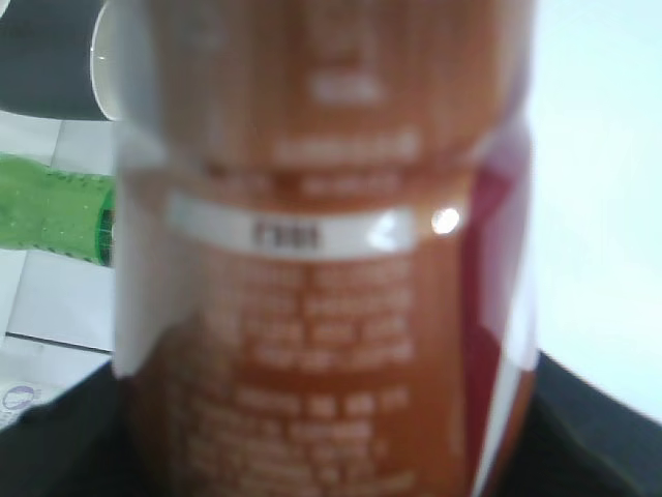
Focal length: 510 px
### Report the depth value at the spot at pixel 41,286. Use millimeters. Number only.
388

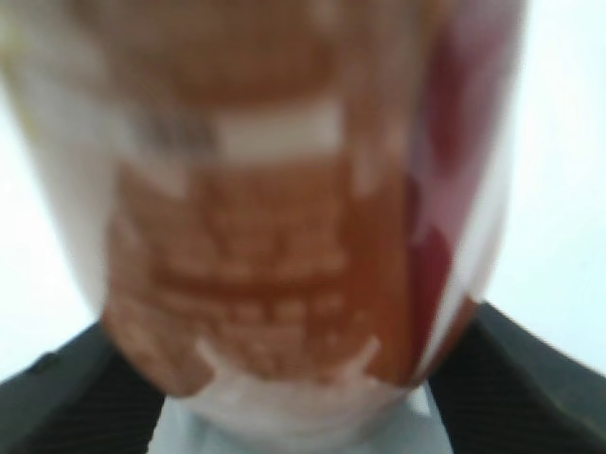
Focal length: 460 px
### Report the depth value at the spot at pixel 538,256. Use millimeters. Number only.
109

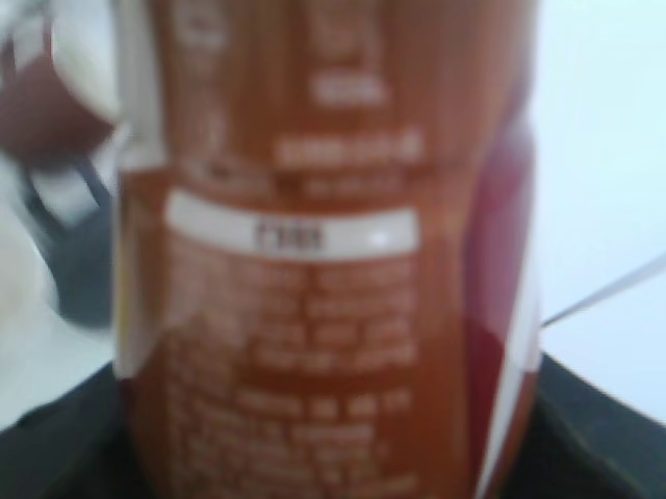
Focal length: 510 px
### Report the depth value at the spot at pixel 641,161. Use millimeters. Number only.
419

